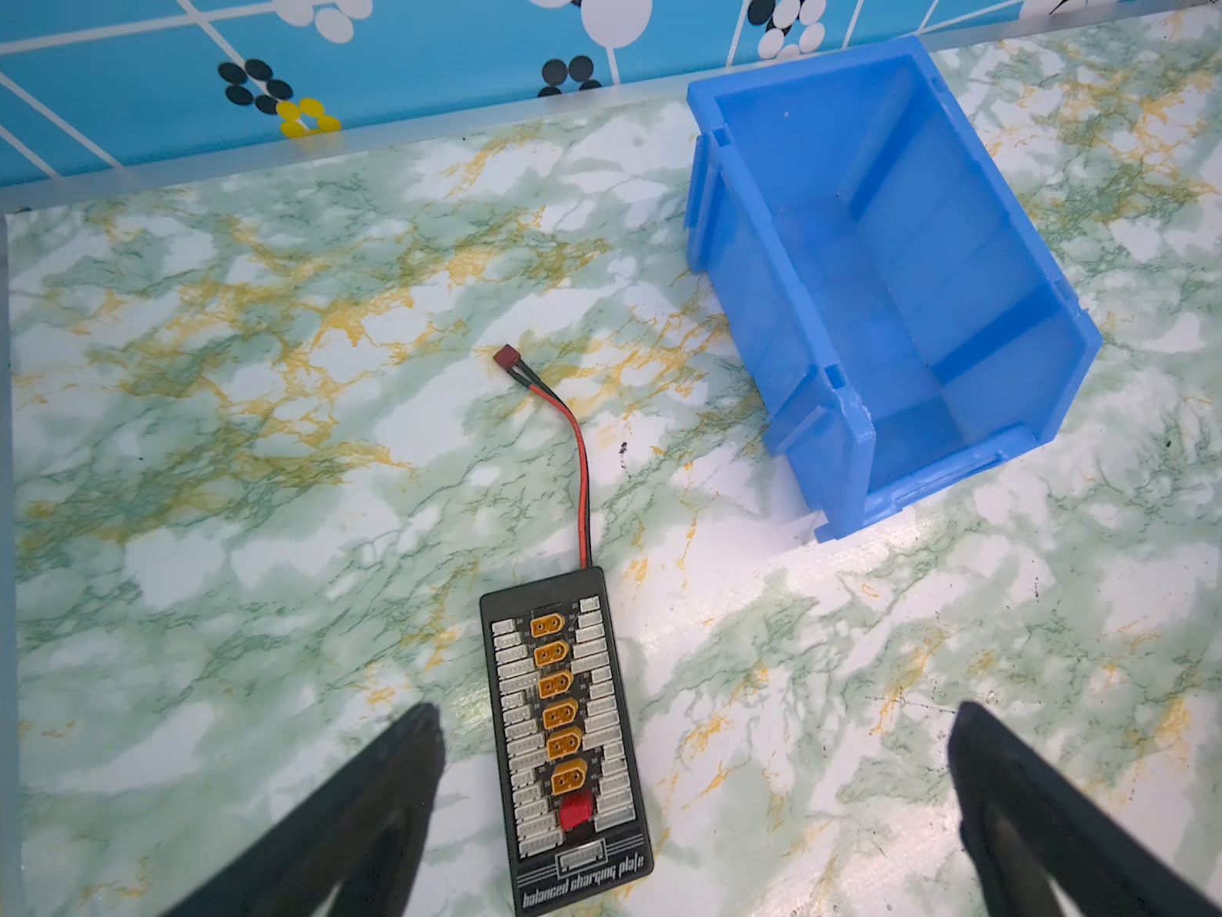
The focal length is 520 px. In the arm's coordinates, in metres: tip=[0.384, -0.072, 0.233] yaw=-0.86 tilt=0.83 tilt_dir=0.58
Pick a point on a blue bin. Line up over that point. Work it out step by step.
Blue bin: at (916, 337)
Going straight down, the gripper lands at: (626, 671)
Error right in the image ~ 0.203 m
Error up in the image ~ 0.211 m
Image right, in the arm's axes = (cos(yaw), sin(yaw)) = (cos(-0.86), sin(-0.86)) = (0.652, -0.758)
Image up, in the arm's axes = (-sin(yaw), cos(yaw)) = (0.758, 0.652)
Move = error right * image right + error up * image up = 0.203 * (0.652, -0.758) + 0.211 * (0.758, 0.652) = (0.292, -0.016) m
Target = tip + move = (0.384, -0.072) + (0.292, -0.016) = (0.676, -0.088) m
Length of the move = sqrt(0.292**2 + (-0.016)**2) = 0.292 m
Lined up before the move (within 0.02 m)? 0.292 >= 0.02, so no
